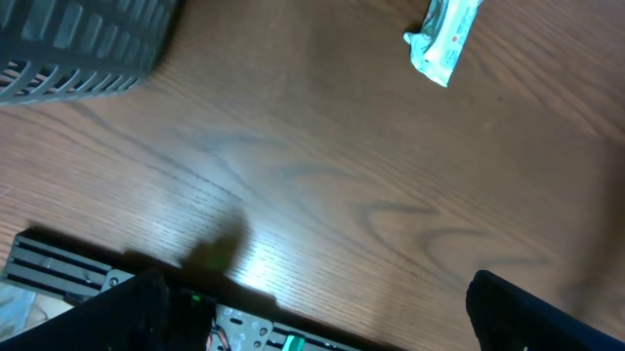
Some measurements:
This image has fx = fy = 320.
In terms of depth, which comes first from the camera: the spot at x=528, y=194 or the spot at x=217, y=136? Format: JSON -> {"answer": "spot at x=217, y=136"}
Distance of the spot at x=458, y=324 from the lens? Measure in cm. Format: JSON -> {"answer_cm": 45.4}
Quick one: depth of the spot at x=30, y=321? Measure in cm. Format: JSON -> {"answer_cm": 36.8}
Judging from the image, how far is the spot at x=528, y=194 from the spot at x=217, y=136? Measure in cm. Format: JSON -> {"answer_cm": 41.7}
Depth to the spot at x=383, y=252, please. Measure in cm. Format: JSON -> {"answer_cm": 42.0}
